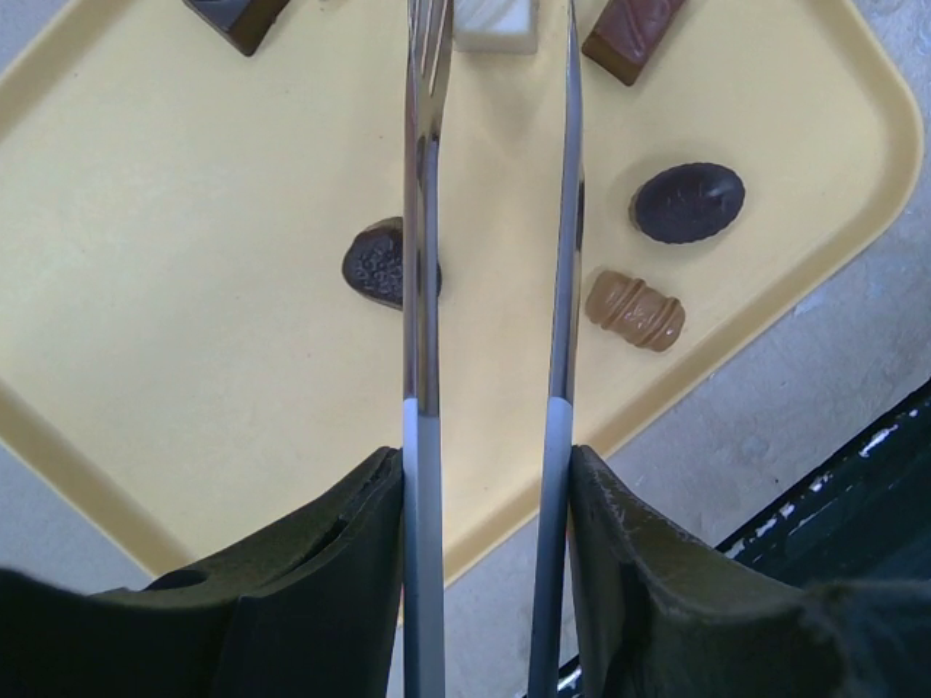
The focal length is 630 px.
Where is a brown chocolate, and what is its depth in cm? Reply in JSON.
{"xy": [629, 309], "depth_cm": 20.7}
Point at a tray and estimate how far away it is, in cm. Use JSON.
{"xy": [146, 195], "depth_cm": 20.9}
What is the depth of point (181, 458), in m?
0.230
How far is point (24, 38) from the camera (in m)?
0.200
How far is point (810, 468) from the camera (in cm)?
23.9
